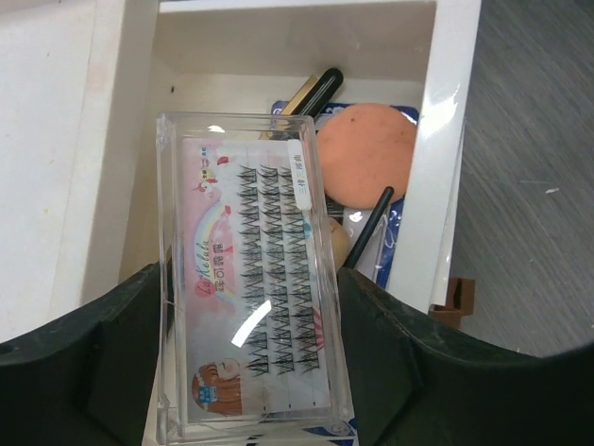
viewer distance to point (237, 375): 5.3 in
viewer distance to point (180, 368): 5.2 in
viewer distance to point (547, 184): 12.7 in
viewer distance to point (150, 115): 8.6 in
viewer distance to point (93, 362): 3.0 in
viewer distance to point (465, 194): 13.5 in
